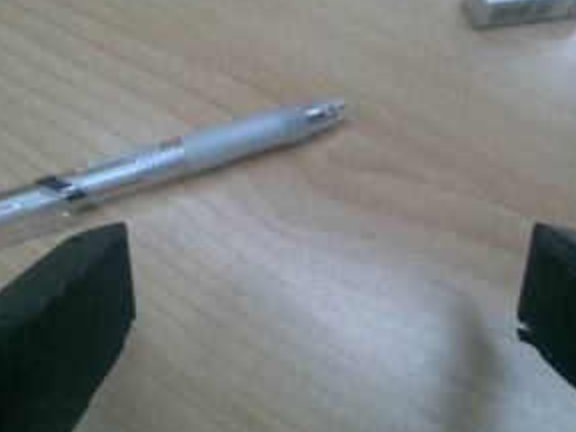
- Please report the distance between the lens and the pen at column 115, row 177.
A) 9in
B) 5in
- B
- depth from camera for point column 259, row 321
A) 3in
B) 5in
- B
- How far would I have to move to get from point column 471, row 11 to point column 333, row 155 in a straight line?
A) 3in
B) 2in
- A
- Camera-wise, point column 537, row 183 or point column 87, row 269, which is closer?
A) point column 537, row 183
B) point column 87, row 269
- B
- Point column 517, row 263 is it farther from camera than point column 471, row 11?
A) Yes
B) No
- B
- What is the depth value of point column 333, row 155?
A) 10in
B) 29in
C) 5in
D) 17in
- C
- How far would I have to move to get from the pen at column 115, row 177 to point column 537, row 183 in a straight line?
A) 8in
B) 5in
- B
